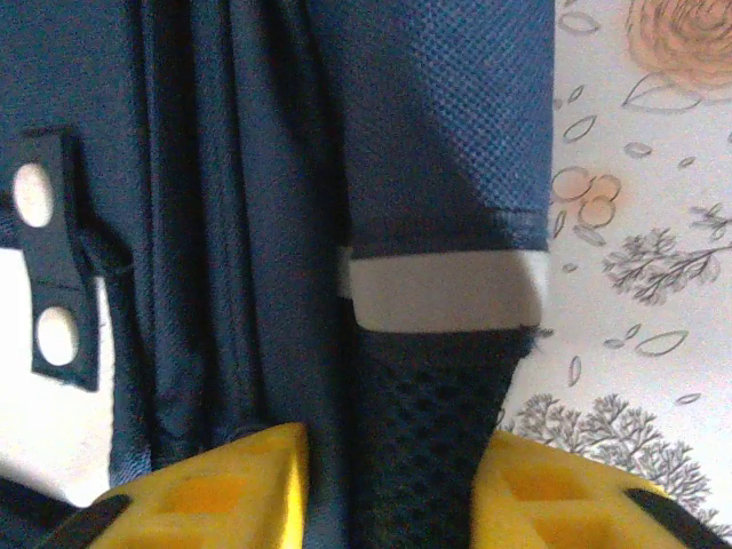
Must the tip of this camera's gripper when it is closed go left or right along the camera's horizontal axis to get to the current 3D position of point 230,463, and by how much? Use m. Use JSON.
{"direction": "left", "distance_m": 0.024}

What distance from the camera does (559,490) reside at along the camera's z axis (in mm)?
67

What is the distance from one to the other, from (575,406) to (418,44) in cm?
9.5

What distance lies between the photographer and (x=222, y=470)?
0.071m

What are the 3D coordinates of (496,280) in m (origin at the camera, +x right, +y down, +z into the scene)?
(0.019, 0.001, 0.065)

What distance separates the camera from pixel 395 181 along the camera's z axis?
6.9cm

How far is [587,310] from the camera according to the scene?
11.3 cm

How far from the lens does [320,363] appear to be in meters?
0.086

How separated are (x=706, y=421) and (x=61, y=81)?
17.1 centimetres

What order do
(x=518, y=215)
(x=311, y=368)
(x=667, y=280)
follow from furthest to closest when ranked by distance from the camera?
(x=667, y=280) > (x=311, y=368) > (x=518, y=215)

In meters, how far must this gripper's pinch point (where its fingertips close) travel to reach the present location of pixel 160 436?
0.046

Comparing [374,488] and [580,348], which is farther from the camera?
[580,348]

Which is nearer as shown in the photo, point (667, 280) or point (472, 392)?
point (472, 392)

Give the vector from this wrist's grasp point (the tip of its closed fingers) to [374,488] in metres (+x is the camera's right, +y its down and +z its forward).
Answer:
(0.000, 0.002, -0.016)

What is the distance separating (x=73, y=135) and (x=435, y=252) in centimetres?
9.0

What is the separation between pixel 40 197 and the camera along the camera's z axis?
0.324 feet

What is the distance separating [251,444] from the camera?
7.9cm

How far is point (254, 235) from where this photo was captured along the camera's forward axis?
90mm

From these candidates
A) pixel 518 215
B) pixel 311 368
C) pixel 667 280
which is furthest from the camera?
pixel 667 280

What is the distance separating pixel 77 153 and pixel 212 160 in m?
0.034

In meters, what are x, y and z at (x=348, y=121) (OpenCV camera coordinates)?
(-0.003, -0.025, 0.073)

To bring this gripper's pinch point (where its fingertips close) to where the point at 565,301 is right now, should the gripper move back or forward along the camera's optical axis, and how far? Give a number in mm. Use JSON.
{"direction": "forward", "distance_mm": 22}

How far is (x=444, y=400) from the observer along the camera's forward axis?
70mm

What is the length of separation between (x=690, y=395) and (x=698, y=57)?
0.081 m

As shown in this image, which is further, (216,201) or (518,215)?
(216,201)

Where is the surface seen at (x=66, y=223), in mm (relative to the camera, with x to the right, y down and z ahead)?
(-66, -11, 97)

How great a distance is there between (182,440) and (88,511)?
35 mm
